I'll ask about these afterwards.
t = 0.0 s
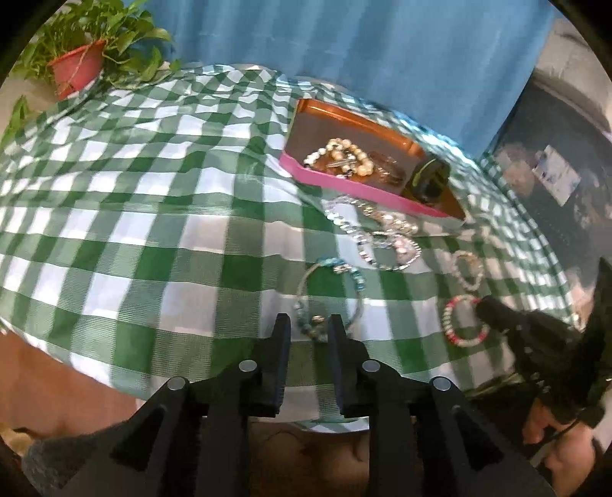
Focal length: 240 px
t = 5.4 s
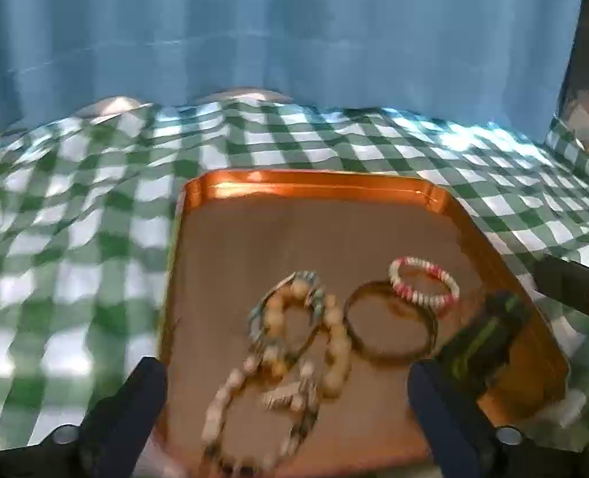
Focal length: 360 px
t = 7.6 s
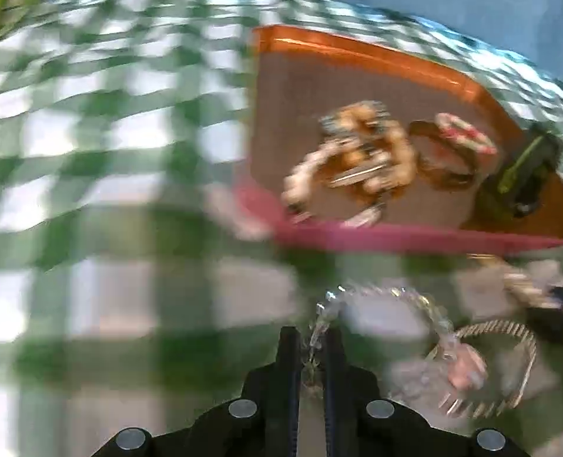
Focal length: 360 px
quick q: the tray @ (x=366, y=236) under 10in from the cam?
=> Yes.
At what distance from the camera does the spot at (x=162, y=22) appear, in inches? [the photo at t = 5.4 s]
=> 14in.
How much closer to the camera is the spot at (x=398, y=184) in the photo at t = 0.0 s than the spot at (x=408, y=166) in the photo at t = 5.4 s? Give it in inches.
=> 4in.
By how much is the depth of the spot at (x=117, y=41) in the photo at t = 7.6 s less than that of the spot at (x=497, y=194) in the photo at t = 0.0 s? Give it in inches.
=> 8in.
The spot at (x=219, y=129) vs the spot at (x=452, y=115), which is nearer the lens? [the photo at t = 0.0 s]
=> The spot at (x=219, y=129).
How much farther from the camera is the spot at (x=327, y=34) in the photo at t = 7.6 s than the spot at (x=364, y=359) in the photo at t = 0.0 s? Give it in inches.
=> 9in.
